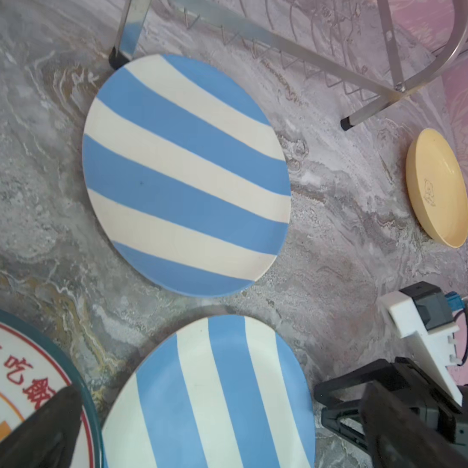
claw alignment to the striped plate near (x=188, y=177) (inches): left 1, up 1
end effector advance needed to reach the striped plate near (x=188, y=177) (inches): 7
